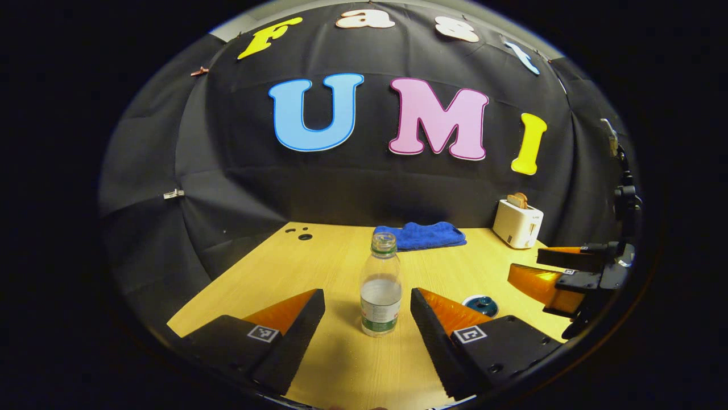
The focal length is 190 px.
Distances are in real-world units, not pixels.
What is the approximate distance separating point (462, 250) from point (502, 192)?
336 millimetres

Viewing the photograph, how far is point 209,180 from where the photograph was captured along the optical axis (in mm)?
553

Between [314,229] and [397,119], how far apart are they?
553 mm

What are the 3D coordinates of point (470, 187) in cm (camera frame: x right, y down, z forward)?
(40.0, -9.0, 60.1)

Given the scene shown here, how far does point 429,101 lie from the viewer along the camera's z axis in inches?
18.21

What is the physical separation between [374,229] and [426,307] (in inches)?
22.72

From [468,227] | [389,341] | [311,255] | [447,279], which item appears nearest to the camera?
[389,341]

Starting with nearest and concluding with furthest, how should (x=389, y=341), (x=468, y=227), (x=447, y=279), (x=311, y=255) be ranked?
(x=389, y=341)
(x=447, y=279)
(x=311, y=255)
(x=468, y=227)

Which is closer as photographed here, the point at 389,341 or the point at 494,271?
the point at 389,341

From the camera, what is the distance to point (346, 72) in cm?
43.4

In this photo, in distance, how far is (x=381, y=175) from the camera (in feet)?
1.99

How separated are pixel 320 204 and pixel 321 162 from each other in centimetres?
18.5

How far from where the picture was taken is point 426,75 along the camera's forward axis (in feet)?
1.38

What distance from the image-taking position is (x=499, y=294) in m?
0.32

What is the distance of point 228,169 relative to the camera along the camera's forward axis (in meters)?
0.60

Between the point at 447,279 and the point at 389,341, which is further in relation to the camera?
the point at 447,279

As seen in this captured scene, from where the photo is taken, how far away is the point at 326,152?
575 mm

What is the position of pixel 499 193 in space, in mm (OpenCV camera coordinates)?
(547, -65, 590)

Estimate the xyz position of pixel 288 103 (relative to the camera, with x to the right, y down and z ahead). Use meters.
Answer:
(-0.260, -0.402, 0.485)

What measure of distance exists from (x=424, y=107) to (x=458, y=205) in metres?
0.43

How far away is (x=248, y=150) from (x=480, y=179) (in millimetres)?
896

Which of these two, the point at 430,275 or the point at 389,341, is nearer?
the point at 389,341

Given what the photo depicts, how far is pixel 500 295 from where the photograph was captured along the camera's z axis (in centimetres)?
31.3
